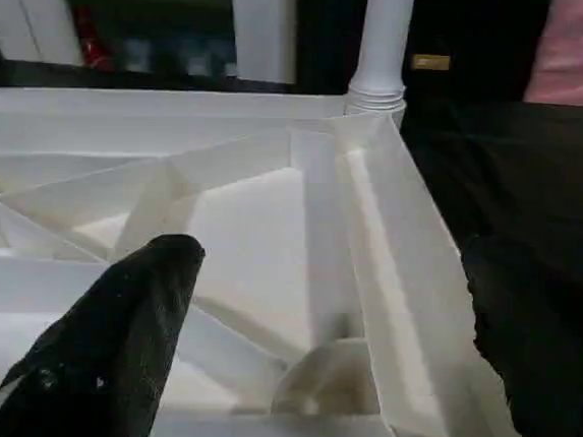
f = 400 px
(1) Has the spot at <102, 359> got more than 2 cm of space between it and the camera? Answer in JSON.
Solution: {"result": true}
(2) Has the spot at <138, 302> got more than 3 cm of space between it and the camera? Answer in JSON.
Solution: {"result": true}
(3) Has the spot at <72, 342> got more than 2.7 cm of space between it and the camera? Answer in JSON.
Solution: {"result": true}
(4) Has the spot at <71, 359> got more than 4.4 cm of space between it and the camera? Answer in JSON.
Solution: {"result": true}
